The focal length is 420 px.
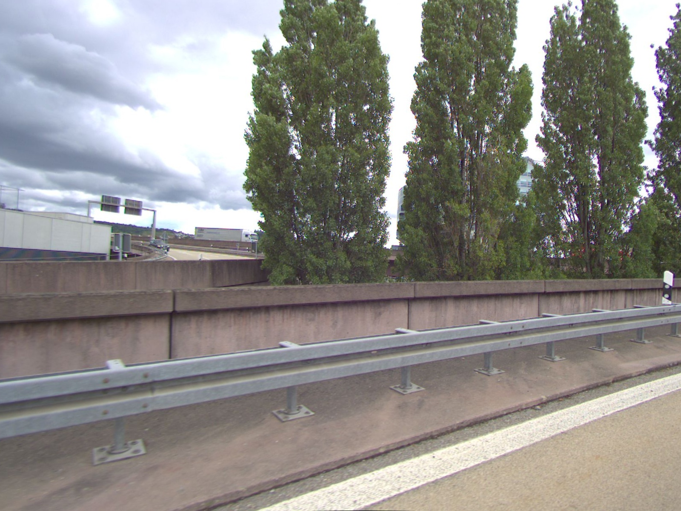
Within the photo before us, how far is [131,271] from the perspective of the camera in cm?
1156

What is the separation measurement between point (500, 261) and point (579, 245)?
965cm

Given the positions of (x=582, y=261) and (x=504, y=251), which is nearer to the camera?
(x=504, y=251)

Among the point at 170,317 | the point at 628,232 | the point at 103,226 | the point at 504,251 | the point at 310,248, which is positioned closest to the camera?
the point at 170,317

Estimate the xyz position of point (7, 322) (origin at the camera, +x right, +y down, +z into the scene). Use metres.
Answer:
(-2.61, 0.51, 3.45)

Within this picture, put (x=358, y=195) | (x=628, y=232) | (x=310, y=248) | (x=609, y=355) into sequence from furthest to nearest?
(x=628, y=232) > (x=358, y=195) > (x=310, y=248) > (x=609, y=355)

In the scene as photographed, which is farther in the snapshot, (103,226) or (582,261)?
(103,226)

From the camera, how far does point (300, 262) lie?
1688 cm

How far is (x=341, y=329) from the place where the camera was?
514 centimetres

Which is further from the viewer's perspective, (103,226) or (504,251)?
(103,226)

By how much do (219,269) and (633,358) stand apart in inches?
495

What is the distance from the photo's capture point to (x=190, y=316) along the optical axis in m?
4.20

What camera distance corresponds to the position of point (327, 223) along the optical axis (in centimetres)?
1497

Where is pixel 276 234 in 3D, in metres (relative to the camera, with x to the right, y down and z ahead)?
(-2.40, -0.76, 15.91)

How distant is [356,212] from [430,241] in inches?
372

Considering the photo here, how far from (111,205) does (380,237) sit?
77547 millimetres

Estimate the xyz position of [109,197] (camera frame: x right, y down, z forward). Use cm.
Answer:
(-4258, -1023, 8019)

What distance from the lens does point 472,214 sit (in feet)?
65.8

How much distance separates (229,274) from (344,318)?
1135 cm

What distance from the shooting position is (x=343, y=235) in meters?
18.5

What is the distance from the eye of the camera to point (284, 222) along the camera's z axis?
51.6 ft

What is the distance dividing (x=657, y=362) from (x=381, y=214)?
39.0 ft

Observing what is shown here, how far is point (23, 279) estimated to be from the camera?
9119 mm
